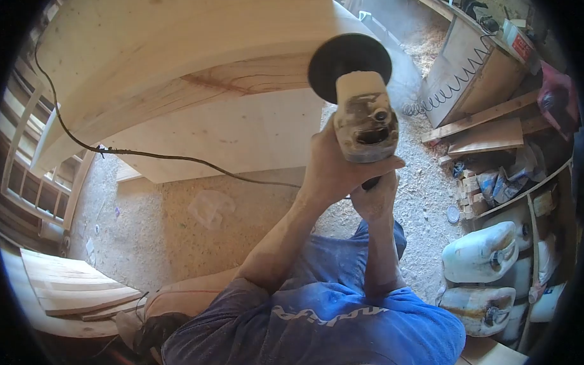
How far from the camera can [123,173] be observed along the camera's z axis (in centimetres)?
103.6

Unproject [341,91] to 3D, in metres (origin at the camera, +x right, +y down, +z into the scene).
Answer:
(0.051, -0.094, 0.182)

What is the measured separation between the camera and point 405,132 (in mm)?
1077

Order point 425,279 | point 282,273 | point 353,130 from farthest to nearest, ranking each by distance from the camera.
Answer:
point 425,279, point 282,273, point 353,130

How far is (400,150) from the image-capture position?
1029 mm

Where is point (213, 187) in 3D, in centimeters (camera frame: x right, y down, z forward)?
(-44.4, 2.8, 104.1)

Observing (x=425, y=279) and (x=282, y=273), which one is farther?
(x=425, y=279)

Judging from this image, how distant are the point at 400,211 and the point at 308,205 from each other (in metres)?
0.859

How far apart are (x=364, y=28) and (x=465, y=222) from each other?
1236mm

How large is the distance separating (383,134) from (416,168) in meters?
1.010

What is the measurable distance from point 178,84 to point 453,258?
118.3 centimetres

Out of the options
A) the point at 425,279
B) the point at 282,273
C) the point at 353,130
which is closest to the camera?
the point at 353,130

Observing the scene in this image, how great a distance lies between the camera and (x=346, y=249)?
1.996 feet

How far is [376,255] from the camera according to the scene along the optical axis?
1.094 feet

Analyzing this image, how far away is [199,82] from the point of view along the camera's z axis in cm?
20.9

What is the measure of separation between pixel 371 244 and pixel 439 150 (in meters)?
1.051

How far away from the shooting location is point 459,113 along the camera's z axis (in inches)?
31.25

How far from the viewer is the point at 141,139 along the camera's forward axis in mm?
601

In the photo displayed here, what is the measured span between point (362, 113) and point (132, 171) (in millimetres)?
1458

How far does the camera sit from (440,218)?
862mm

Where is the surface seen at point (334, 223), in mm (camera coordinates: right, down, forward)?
(214, 205, 947)
